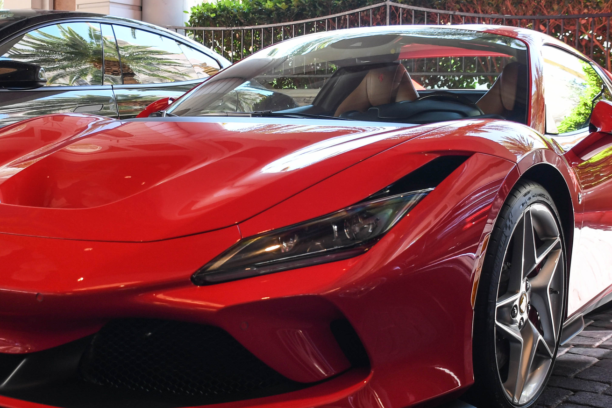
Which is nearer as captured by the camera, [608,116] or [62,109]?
[608,116]

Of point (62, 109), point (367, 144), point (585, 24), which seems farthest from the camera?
point (585, 24)

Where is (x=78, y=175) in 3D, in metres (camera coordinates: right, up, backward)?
(-0.68, 0.08, -2.71)

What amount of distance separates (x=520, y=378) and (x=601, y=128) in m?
1.17

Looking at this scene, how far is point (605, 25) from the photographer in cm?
933

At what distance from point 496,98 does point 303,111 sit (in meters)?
0.72

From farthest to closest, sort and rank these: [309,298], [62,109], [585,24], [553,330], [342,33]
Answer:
[585,24]
[62,109]
[342,33]
[553,330]
[309,298]

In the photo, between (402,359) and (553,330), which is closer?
(402,359)

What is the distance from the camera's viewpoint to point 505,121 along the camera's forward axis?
9.88 feet

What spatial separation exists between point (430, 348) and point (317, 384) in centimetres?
35

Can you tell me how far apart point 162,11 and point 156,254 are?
11.5 m

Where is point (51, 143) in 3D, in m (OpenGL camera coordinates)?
(-0.86, 0.20, -3.05)

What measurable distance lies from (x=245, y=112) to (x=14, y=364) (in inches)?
58.3

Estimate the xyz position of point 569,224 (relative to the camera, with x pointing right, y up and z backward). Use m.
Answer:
(0.93, -0.07, -3.21)

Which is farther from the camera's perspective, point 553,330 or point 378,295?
point 553,330

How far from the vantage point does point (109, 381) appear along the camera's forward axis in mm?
2297

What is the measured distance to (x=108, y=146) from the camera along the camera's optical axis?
292 cm

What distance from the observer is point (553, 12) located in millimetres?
12496

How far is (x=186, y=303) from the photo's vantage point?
7.08 ft

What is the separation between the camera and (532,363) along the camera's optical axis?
296 centimetres

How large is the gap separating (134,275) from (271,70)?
1760mm

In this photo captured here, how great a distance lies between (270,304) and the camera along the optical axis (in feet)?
7.05

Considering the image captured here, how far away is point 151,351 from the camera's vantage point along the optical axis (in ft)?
7.46
